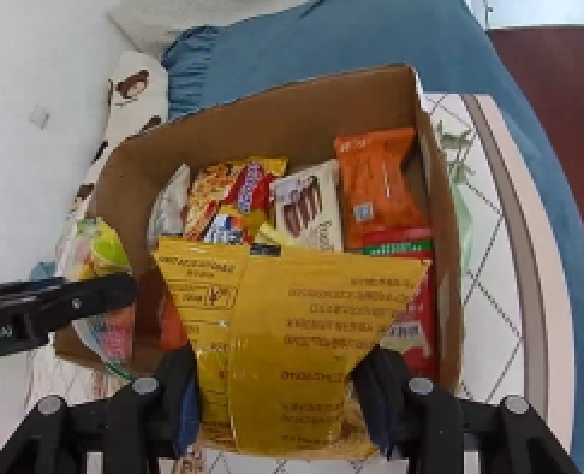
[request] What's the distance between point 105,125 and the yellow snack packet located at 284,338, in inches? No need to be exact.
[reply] About 55 inches.
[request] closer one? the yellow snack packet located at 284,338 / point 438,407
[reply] Point 438,407.
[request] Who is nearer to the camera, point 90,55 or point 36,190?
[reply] Point 36,190.
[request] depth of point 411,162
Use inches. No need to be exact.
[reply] About 11 inches.
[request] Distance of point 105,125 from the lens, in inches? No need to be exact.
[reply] About 45 inches.
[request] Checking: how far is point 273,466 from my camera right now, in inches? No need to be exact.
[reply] About 10 inches.
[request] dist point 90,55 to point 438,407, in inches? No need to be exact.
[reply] About 61 inches.
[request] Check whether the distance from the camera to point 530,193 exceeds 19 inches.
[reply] No.
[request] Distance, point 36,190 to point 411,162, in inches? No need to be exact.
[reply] About 45 inches.
